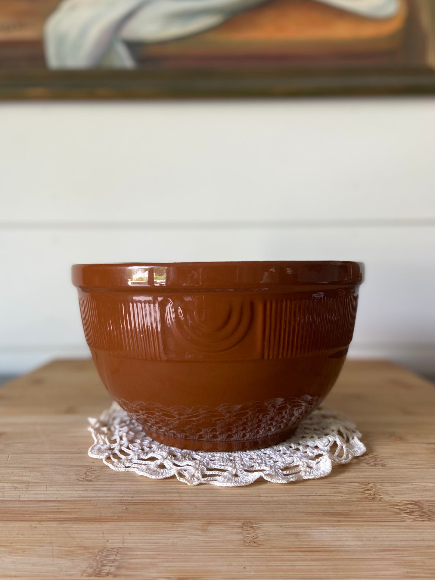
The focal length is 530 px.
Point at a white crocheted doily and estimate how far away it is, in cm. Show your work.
Pixel: (231, 465)
Opposite edges: (87, 453), (363, 451)
Apparent size = √((363 − 87)² + (453 − 451)²) = 276 px
Real size ≈ 23.4 cm
Distance from the camera = focal length × real size / apparent size = 530 × 23.4 / 276 = 44.9 cm
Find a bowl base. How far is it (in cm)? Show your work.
Pixel: (221, 444)
Opposite edges: (149, 437), (294, 432)
Apparent size = √((294 − 149)² + (437 − 432)²) = 145 px
Real size ≈ 12.5 cm
Distance from the camera = focal length × real size / apparent size = 530 × 12.5 / 145 = 45.7 cm
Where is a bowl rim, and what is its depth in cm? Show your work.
Pixel: (217, 274)
Opposite edges: (71, 276), (363, 274)
Apparent size = √((363 − 71)² + (276 − 274)²) = 292 px
Real size ≈ 21.9 cm
Distance from the camera = focal length × real size / apparent size = 530 × 21.9 / 292 = 39.8 cm
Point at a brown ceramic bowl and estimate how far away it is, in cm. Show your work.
Pixel: (219, 345)
Opposite edges: (88, 345), (348, 343)
Apparent size = √((348 − 88)² + (345 − 343)²) = 260 px
Real size ≈ 20.4 cm
Distance from the camera = focal length × real size / apparent size = 530 × 20.4 / 260 = 41.6 cm
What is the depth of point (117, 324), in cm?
42.8
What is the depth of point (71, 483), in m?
0.416
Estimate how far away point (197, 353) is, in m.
0.407
